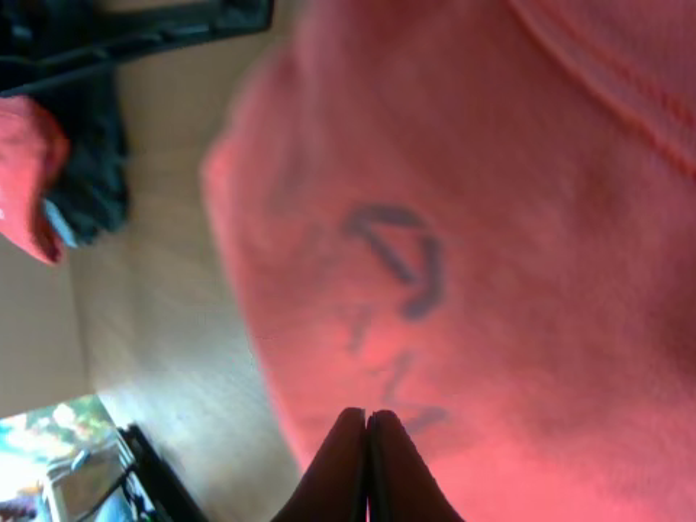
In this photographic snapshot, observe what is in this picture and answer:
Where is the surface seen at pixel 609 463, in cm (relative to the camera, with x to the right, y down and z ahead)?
(7.6, 5.9, 13.3)

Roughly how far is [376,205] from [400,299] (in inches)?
1.54

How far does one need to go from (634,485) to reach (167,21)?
0.18 metres

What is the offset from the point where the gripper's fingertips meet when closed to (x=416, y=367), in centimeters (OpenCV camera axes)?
(2.4, 0.8, 9.1)

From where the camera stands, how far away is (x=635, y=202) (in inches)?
4.64

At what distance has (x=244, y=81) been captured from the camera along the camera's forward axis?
0.28m

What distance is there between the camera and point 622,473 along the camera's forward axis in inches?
5.16

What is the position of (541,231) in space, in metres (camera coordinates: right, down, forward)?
(0.058, -0.009, 0.139)

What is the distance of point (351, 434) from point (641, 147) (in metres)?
0.10

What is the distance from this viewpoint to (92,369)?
83.7 centimetres

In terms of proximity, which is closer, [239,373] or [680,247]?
[680,247]

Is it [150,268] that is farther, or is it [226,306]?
[150,268]

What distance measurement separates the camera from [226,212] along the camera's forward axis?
0.958ft

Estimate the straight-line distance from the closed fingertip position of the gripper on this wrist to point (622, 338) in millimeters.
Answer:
78

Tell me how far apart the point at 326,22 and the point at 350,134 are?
2.01 inches

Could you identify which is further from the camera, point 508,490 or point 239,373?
point 239,373

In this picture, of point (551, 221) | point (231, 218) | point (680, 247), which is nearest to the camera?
point (680, 247)

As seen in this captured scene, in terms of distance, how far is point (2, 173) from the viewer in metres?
0.51

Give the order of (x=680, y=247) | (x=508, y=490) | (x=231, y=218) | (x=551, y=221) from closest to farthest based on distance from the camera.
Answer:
(x=680, y=247) → (x=551, y=221) → (x=508, y=490) → (x=231, y=218)

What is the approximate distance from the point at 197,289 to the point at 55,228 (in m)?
0.32

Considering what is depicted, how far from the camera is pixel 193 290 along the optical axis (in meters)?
0.39

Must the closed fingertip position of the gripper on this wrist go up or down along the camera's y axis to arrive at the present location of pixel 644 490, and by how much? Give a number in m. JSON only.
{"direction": "down", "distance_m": 0.030}

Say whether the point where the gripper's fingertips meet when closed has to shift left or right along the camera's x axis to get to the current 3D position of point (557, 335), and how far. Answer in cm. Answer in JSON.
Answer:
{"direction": "right", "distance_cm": 6.0}

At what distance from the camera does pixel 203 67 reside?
31.6 centimetres

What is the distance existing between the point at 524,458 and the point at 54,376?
0.92 metres

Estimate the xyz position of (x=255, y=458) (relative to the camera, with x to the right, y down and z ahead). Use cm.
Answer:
(-6.5, 14.0, 33.4)

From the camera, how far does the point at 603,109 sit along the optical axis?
4.77 inches
